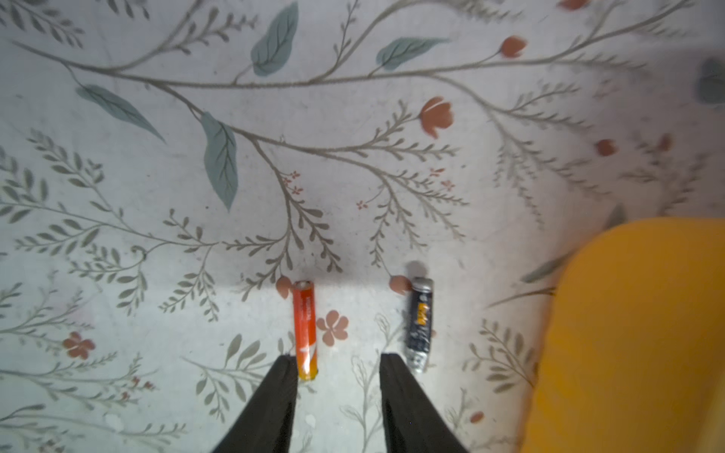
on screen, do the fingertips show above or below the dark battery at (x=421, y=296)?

below

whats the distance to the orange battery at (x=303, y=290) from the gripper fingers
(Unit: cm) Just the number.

3.7

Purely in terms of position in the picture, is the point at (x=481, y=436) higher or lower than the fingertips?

lower

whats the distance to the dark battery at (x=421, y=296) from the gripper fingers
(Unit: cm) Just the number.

4.6

